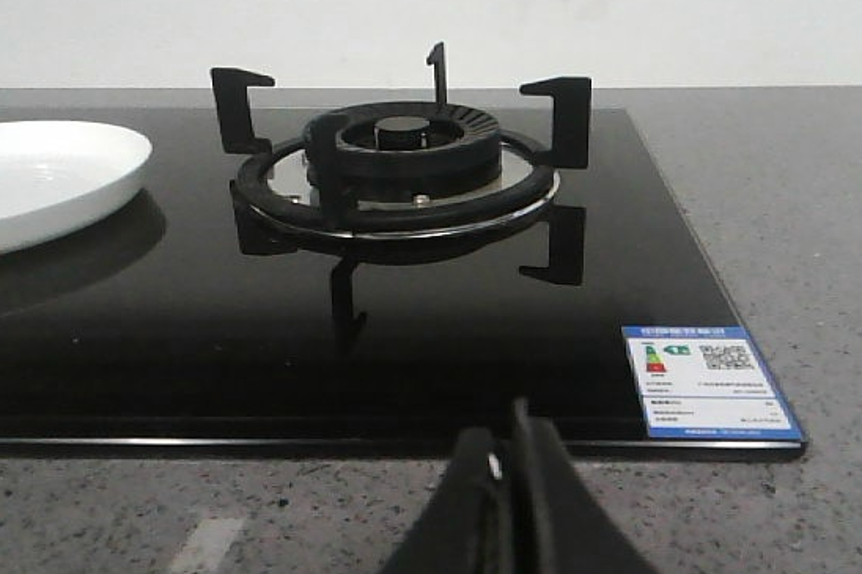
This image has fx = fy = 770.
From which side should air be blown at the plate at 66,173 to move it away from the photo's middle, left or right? Right.
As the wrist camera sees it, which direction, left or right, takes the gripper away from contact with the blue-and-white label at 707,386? Left.
